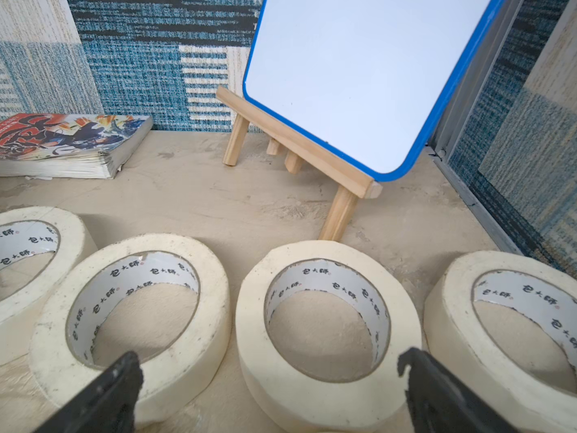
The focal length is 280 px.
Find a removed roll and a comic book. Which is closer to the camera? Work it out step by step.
Removed roll: pixel (310, 405), depth ≈ 14.0 cm
Comic book: pixel (42, 146), depth ≈ 35.1 cm
Compare the depths: 14.0 < 35.1
Closer to the camera: removed roll
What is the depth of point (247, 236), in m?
0.27
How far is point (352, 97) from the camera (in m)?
0.21
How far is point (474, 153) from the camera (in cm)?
40.8
